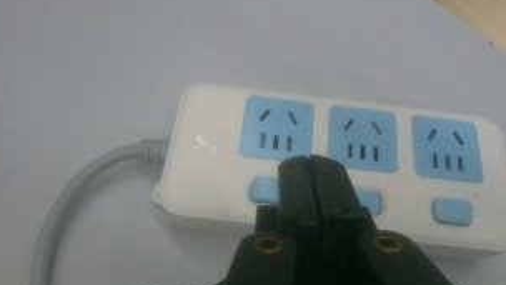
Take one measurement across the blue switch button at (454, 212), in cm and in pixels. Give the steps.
Physical size: about 1.9 cm
Edge pixels: (433, 212), (473, 212)
Size in pixels = 473 - 433 = 40 px
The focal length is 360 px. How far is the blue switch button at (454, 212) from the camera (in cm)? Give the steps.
Depth = focal length * physical size / size in pixels = 360 * 1.9 / 40 = 17.1 cm
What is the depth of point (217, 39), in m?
0.236
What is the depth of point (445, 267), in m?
0.186
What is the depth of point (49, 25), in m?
0.232
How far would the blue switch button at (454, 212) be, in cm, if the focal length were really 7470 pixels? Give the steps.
Depth = focal length * physical size / size in pixels = 7470 * 1.9 / 40 = 354.8 cm
